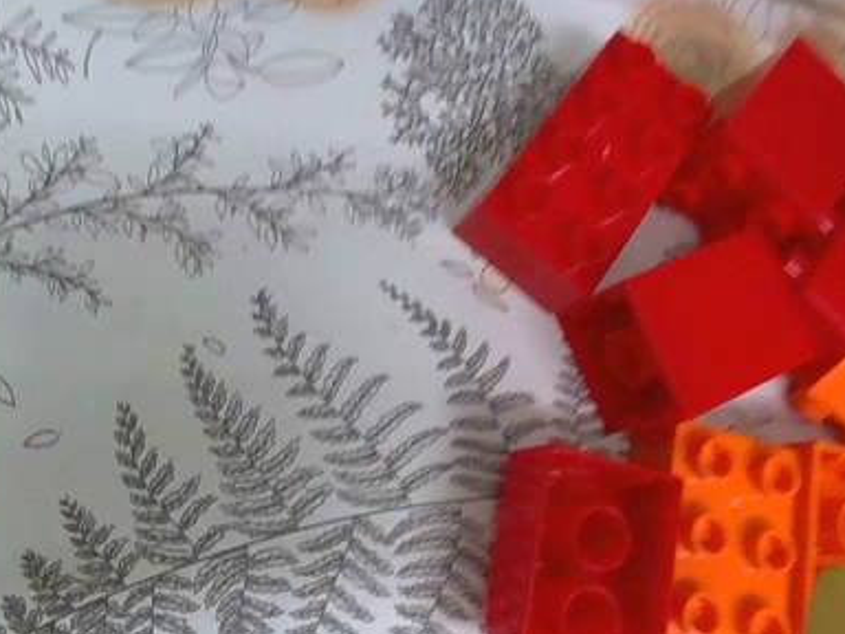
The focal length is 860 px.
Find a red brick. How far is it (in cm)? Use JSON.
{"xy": [582, 577], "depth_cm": 17.1}
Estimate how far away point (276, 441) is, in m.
0.18
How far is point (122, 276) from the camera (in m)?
0.18
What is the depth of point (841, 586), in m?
0.09
